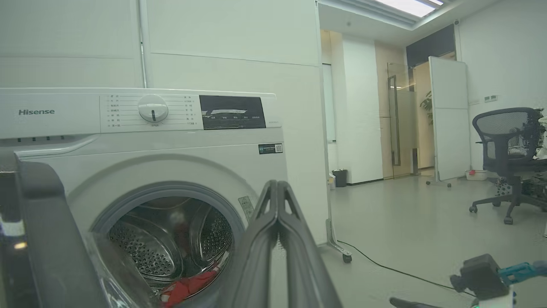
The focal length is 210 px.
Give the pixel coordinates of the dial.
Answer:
[153,108]

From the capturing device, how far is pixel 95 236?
1.239 feet

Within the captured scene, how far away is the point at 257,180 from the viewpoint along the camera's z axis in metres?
0.516

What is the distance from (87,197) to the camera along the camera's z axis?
36.9 cm

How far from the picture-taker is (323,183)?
122.6 centimetres

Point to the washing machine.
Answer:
[179, 166]

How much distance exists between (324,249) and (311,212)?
280 mm

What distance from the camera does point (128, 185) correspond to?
0.394 meters

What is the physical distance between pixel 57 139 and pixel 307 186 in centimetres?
101.3

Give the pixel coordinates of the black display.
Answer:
(232,112)

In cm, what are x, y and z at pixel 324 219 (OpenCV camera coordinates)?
(29.6, 32.8, 123.0)

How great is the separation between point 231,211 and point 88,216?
27.1 cm

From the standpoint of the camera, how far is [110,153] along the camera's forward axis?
0.380 metres

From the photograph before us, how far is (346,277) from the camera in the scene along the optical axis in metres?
1.153

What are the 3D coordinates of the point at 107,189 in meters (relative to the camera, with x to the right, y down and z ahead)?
(-0.310, 0.047, 0.381)

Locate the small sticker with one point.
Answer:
(269, 148)

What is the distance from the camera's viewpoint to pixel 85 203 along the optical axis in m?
0.367
